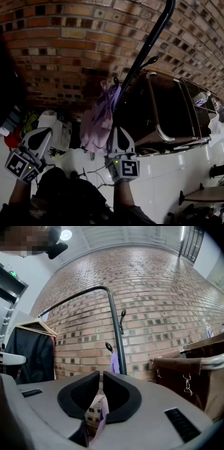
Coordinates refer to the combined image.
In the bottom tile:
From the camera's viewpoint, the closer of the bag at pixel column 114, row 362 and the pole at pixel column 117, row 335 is the bag.
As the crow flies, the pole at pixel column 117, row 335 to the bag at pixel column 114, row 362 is 4.0 in.
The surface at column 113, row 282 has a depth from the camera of 25.9 in.
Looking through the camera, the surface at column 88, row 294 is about 26.1 in away.
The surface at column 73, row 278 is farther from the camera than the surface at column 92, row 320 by 12.8 in.
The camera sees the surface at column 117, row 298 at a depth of 23.0 in.
